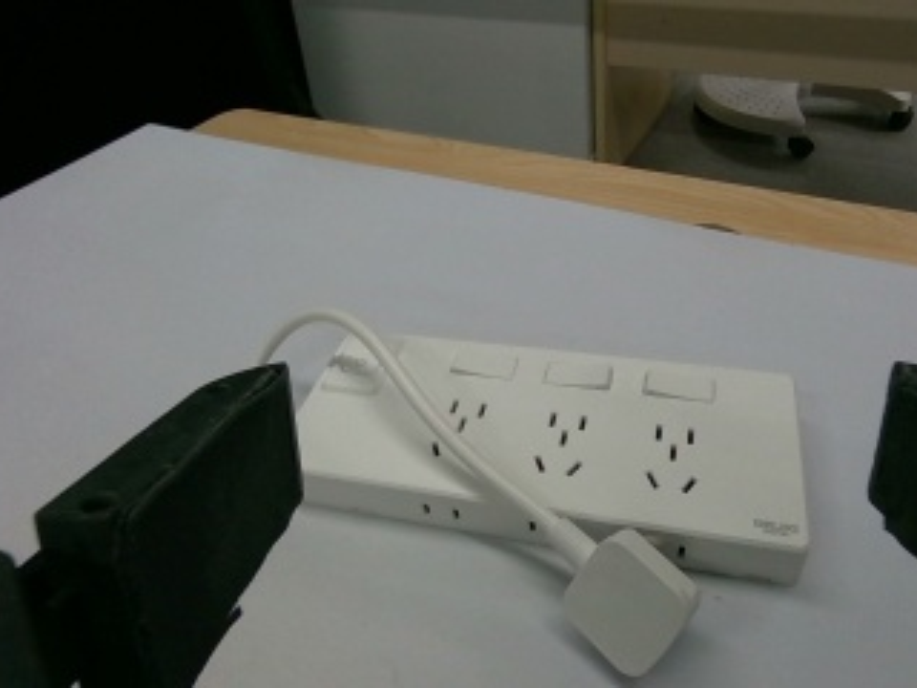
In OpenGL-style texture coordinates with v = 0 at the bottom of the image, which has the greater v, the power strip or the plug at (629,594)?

The power strip.

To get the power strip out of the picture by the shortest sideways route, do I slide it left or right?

Right.

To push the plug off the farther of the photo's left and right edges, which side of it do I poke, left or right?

Right.

